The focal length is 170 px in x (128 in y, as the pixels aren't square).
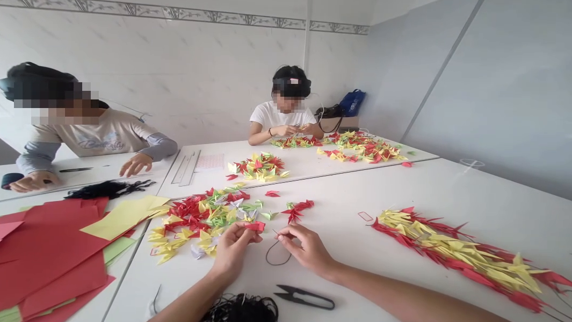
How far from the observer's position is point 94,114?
0.796m

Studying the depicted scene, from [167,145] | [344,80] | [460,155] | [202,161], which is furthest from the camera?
[344,80]

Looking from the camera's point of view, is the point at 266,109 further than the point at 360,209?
Yes

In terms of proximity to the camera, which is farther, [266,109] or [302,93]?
[266,109]

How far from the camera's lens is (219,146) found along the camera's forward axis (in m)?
1.014

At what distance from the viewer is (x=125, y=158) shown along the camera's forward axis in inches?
34.14

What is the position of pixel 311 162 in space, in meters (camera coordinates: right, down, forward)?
(0.115, 0.011, 0.787)

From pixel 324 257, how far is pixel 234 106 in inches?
77.14

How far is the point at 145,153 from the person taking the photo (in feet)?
2.216

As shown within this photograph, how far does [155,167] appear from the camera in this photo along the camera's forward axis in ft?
2.441

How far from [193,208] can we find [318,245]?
14.32 inches

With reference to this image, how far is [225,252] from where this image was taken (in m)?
0.288

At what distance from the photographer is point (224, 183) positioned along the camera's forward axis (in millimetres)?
604

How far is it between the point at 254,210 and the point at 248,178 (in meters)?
0.201

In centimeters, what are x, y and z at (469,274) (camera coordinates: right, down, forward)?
(35.0, 28.8, 30.2)

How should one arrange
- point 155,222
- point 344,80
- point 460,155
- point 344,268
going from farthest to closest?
point 344,80 → point 460,155 → point 155,222 → point 344,268

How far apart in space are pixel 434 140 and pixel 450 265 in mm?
1782

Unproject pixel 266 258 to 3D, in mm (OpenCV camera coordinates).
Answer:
(-42, 274, 333)

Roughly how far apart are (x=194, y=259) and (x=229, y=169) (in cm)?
43.4

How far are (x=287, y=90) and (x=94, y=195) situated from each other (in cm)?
90.2

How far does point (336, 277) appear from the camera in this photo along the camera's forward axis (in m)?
0.262

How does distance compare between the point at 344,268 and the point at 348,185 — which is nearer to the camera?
the point at 344,268

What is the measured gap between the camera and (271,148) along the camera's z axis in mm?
957
